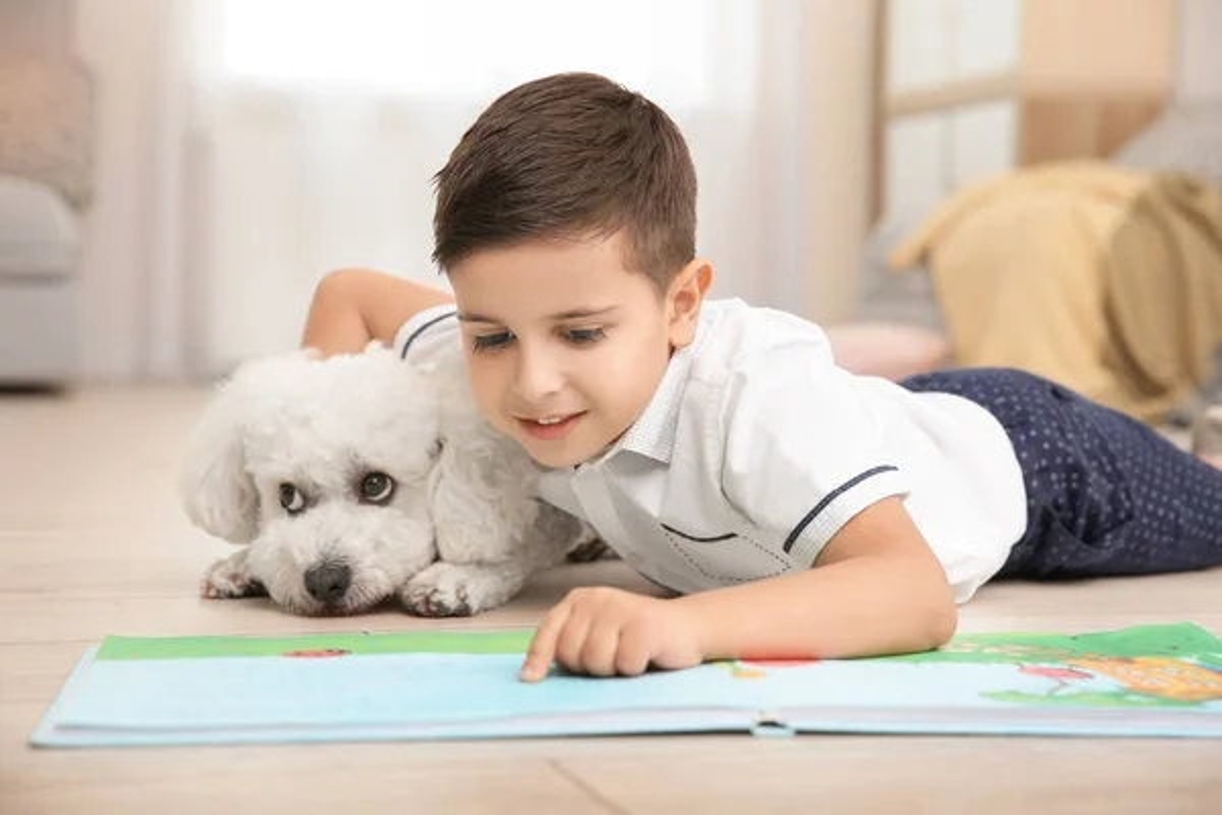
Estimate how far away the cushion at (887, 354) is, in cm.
347.5
